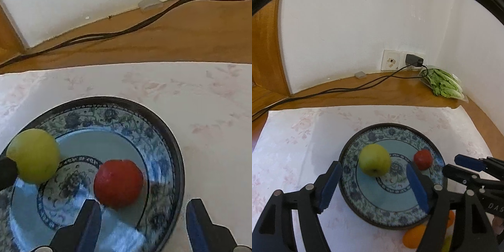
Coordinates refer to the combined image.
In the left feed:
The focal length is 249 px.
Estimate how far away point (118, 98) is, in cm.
21.5
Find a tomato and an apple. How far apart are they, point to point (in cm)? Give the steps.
Tomato: at (118, 182), depth: about 15.5 cm
Apple: at (32, 156), depth: about 17.5 cm
Gap across the image: about 7.0 cm
Depth gap = 17.5 - 15.5 = 2.0 cm
Straight-line distance = sqrt(gap across the image^2 + depth gap^2) = sqrt(7.0^2 + 2.0^2) = 7.3 cm
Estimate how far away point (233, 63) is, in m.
0.248
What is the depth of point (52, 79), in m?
0.307
